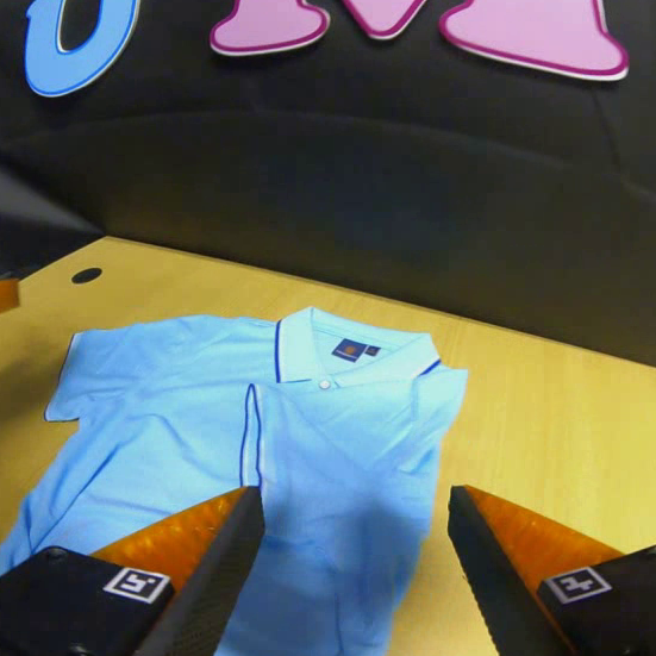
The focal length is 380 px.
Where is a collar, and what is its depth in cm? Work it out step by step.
Location: (408, 354)
Edge pixels: (275, 343), (437, 353)
Size in pixels = √((437 - 275)² + (353 - 343)²) = 162 px
Physical size ≈ 16.9 cm
Distance = focal length · physical size / size in pixels = 380 · 16.9 / 162 = 39.6 cm
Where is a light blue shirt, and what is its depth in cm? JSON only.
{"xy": [218, 404], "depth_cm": 31.1}
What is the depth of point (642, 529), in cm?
20.4
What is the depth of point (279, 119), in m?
0.306
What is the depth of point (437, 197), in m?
0.330
